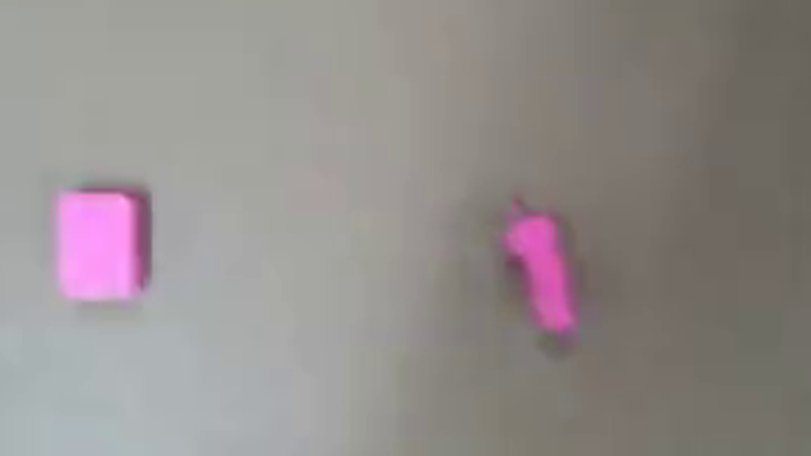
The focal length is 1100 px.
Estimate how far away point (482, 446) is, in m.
0.365
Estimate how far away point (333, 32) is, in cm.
35.9
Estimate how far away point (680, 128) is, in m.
0.361
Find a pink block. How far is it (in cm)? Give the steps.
Position in the image: (102, 226)
Edge pixels: (101, 192), (101, 299)
Apparent size = 299 - 192 = 107 px
Physical size ≈ 3.4 cm
Depth = focal length · physical size / apparent size = 1100 · 3.4 / 107 = 35.0 cm
